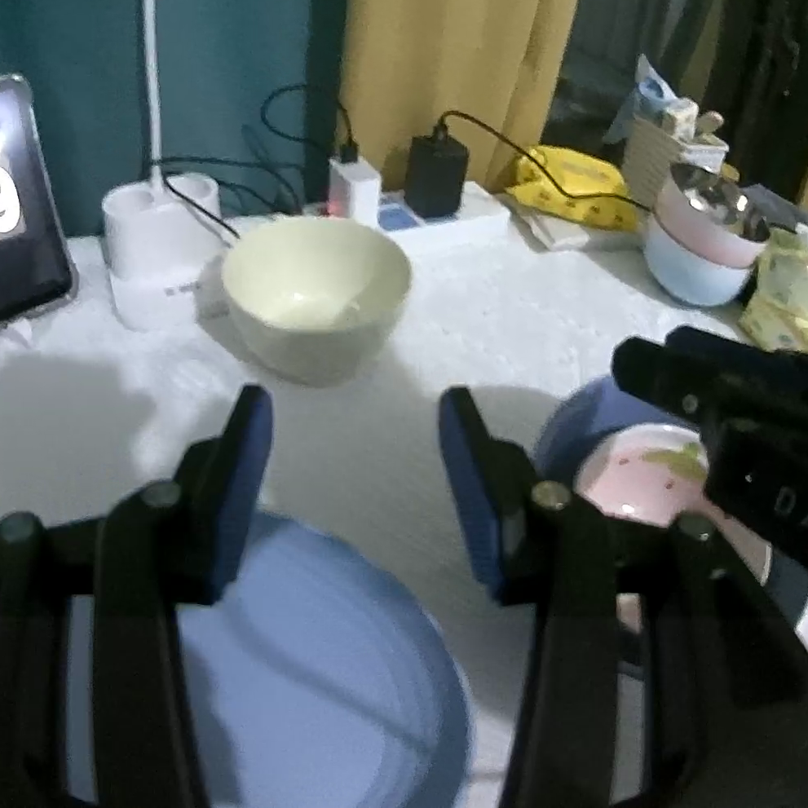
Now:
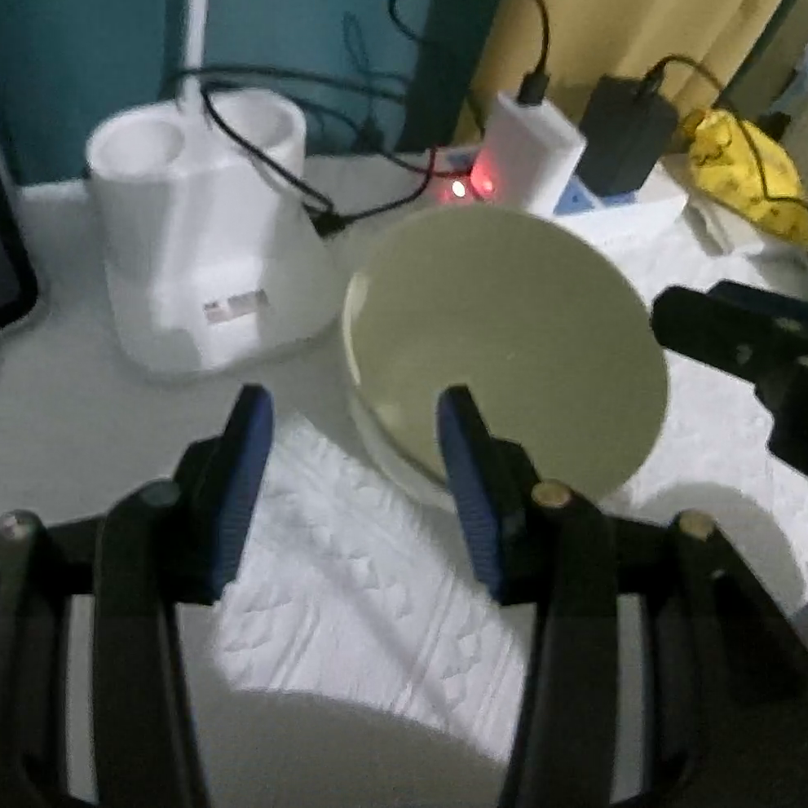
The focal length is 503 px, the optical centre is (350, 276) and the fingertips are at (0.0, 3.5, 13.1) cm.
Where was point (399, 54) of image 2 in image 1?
[285, 148]
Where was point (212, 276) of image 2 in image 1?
[169, 274]
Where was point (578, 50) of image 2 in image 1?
[393, 125]
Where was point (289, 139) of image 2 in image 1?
[209, 195]
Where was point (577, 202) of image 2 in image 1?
[406, 223]
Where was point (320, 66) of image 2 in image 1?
[230, 156]
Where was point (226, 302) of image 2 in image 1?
[177, 288]
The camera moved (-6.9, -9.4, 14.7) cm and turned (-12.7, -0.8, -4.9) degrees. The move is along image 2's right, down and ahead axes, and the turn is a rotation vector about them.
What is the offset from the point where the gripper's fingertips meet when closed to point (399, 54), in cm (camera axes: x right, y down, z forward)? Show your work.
In image 1: (285, 148)
Lens distortion: too large to triangulate
Depth: about 26.8 cm
Right of the camera: about 2.8 cm
Down from the camera: about -12.7 cm
Offset = (right, down, depth) - fingertips = (2.8, -12.7, 26.8) - (0.0, 3.5, 13.1) = (2.8, -16.2, 13.7) cm
If I closed now, would that point be between the fingertips? no
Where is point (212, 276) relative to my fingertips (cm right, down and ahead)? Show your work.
In image 1: (169, 274)
Lens distortion: small
Corrected for the turn = (169, 274) rotated by (12.7, 0.8, 4.9) degrees = (177, 145)
Parallax in y = 145 - 276 = -131 px
Pixels from centre = 145 - 276 = -131 px
Depth = (focal length * move down - pixels from centre * move ahead) / parallax = (503 * (-9.4) - (-131) * 14.7) / (-131) = (-4728.2 - (-1925.7)) / (-131) = -2802.5 / (-131) = 21.4 cm
Right of the camera: about -6.1 cm
Down from the camera: about 0.0 cm
Offset = (right, down, depth) - fingertips = (-6.1, 0.0, 21.4) - (0.0, 3.5, 13.1) = (-6.1, -3.5, 8.3) cm
If I closed now, would that point be between the fingertips? no
